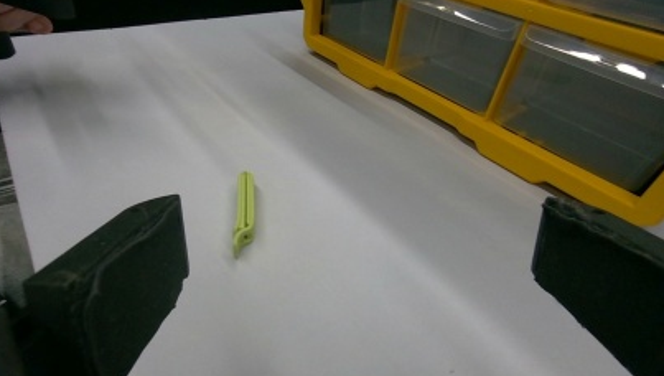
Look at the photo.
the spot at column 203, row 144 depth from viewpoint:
11.3 inches.
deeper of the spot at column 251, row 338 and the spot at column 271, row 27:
The spot at column 271, row 27.
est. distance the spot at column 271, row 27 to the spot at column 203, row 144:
12.3 inches.
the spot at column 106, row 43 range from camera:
16.5 inches.
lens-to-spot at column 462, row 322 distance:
7.5 inches.
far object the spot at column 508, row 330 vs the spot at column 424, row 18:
The spot at column 424, row 18.
